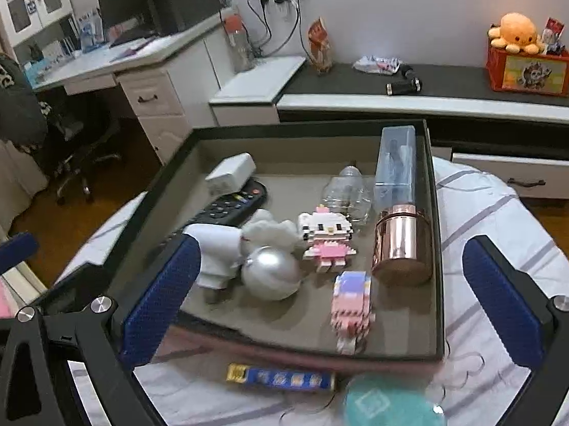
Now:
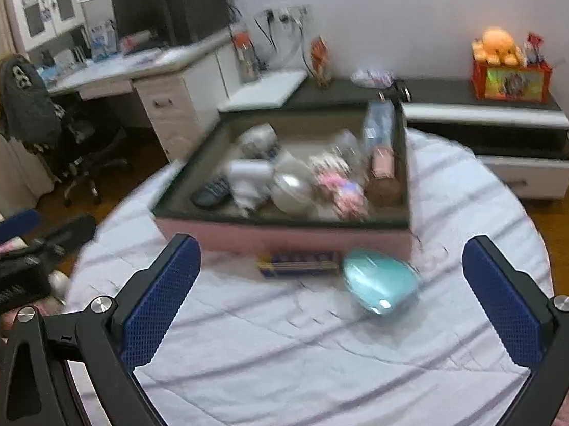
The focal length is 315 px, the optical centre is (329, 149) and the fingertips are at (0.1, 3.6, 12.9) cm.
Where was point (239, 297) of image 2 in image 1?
[208, 411]
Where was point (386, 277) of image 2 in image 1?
[402, 421]
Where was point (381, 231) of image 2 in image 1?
[398, 362]
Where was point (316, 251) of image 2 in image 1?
[307, 368]
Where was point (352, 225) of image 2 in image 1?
[358, 357]
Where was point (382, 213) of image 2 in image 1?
[397, 312]
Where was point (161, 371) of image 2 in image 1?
out of view
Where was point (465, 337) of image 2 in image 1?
out of view
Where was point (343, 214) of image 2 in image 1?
[343, 330]
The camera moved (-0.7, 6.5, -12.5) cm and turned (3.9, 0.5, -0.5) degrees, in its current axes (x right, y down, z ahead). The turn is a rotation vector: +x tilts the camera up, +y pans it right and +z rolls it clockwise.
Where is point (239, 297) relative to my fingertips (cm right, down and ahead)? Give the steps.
Match in image 1: (208, 411)
Lens distortion: too large to triangulate
Estimated depth ≈ 27.4 cm
Right of the camera ≈ -8.7 cm
Down from the camera ≈ 14.5 cm
From the fingertips = (right, down, depth) − fingertips = (-8.7, 14.5, 27.4) − (0.1, 3.6, 12.9) = (-8.8, 10.9, 14.5) cm
If I closed now, would that point be between the fingertips? no
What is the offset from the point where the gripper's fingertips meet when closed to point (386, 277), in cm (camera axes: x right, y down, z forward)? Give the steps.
Match in image 1: (402, 421)
Lens distortion: too large to triangulate
Estimated depth ≈ 24.5 cm
Right of the camera ≈ 4.8 cm
Down from the camera ≈ 10.8 cm
From the fingertips = (right, down, depth) − fingertips = (4.8, 10.8, 24.5) − (0.1, 3.6, 12.9) = (4.7, 7.2, 11.6) cm
If I closed now, would that point be between the fingertips? no
